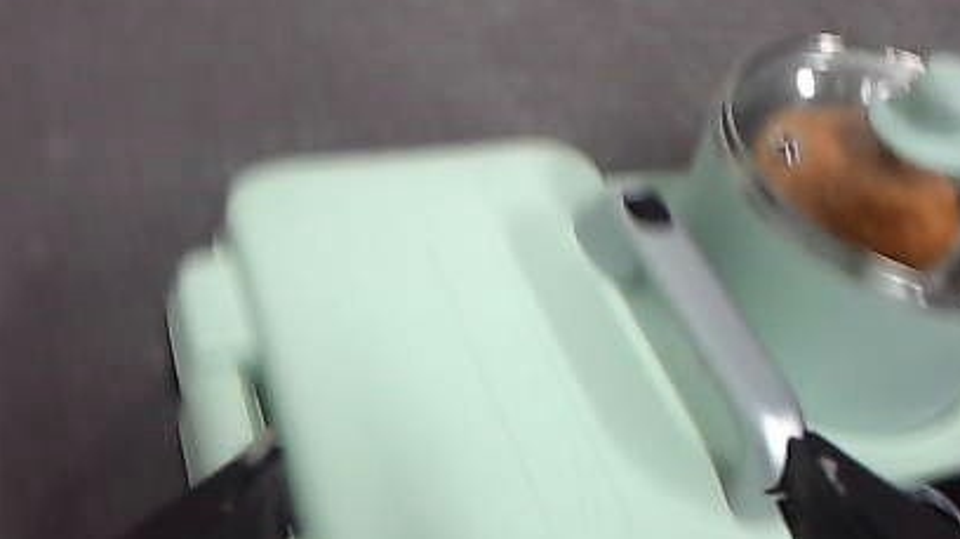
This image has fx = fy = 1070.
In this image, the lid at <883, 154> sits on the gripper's right.
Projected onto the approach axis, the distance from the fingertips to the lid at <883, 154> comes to 300 millimetres.
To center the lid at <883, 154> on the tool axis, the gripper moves 136 millimetres to the right and 54 millimetres down.
